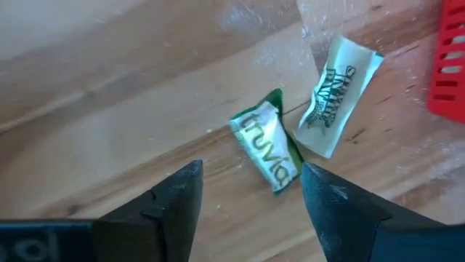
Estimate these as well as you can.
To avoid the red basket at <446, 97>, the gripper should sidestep left.
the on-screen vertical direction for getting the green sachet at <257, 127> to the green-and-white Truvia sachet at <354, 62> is up
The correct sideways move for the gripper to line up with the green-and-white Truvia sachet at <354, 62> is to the right.
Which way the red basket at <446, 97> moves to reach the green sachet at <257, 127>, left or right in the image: left.
